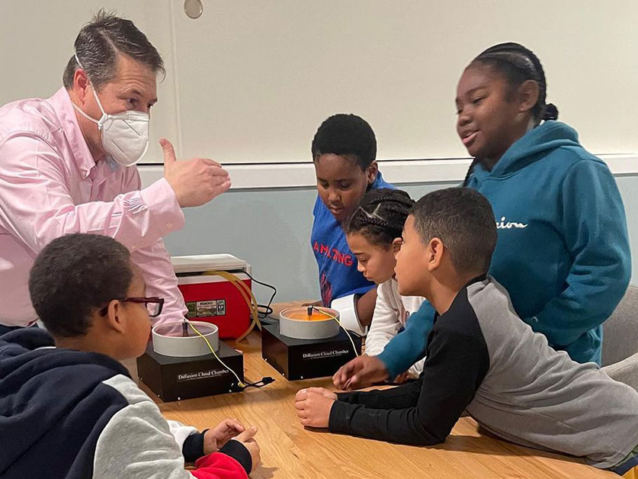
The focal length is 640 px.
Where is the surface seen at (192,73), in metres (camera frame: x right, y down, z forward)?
(-0.45, -0.59, 2.24)

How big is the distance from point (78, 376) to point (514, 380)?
75cm

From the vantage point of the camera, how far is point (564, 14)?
2.69 metres

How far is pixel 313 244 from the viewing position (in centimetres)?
208

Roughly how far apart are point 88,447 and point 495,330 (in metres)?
0.70

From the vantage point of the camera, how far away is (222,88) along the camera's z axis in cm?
229

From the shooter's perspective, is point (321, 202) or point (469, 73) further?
point (321, 202)

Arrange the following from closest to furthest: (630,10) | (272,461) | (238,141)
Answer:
(272,461) < (238,141) < (630,10)

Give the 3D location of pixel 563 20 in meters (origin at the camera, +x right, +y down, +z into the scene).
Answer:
(1.03, -0.92, 2.70)

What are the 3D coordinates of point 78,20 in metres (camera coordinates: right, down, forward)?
(-0.81, -0.74, 2.12)

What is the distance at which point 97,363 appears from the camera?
2.93ft

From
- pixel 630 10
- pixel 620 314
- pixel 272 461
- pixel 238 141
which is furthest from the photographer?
pixel 630 10

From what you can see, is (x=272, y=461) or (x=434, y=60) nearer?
(x=272, y=461)

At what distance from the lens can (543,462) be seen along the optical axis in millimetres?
1135

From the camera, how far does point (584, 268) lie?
1.33 meters

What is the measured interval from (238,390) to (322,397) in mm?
224

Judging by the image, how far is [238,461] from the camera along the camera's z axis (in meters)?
1.03

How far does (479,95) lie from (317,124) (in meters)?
1.10

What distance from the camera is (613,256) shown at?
1326 millimetres

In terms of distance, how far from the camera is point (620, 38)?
2805mm

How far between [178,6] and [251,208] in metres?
0.76

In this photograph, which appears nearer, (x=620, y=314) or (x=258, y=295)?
(x=620, y=314)

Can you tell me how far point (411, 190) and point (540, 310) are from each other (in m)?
1.26
